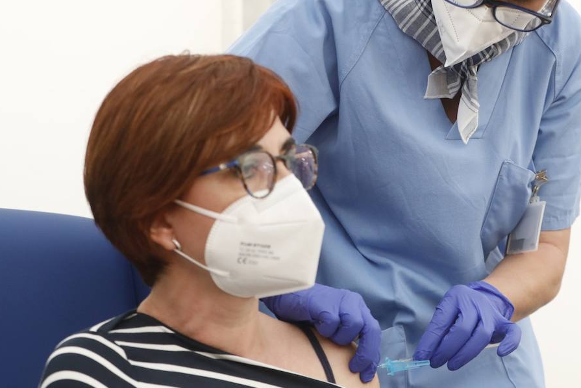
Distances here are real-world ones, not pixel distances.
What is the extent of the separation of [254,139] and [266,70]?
0.14m

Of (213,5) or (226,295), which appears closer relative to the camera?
(226,295)

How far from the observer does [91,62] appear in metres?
2.67

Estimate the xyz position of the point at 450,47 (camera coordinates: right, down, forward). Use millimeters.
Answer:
(247, -225, 1352)

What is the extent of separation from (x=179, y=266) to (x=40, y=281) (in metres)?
0.33

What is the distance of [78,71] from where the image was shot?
2.65 metres

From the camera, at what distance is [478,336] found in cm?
130

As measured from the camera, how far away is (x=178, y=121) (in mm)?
1105

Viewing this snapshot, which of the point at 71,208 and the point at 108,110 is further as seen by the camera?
the point at 71,208

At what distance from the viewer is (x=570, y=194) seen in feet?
5.12

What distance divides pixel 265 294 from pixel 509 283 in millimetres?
486

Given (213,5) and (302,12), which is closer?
(302,12)

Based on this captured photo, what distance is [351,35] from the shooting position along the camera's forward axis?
1.40 meters

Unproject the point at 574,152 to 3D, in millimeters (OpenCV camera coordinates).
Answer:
(509, -74, 1562)

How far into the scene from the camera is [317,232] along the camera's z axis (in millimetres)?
1141

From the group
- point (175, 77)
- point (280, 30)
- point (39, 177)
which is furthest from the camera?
point (39, 177)

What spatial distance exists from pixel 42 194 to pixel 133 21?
1.96ft

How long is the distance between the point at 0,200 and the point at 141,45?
63 cm

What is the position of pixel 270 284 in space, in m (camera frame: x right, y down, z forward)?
(-0.03, 0.11, 1.13)

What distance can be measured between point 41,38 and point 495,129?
5.25ft

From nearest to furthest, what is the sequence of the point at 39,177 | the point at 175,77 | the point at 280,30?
the point at 175,77
the point at 280,30
the point at 39,177

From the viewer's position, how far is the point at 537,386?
1485 millimetres

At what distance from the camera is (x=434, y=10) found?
1363mm
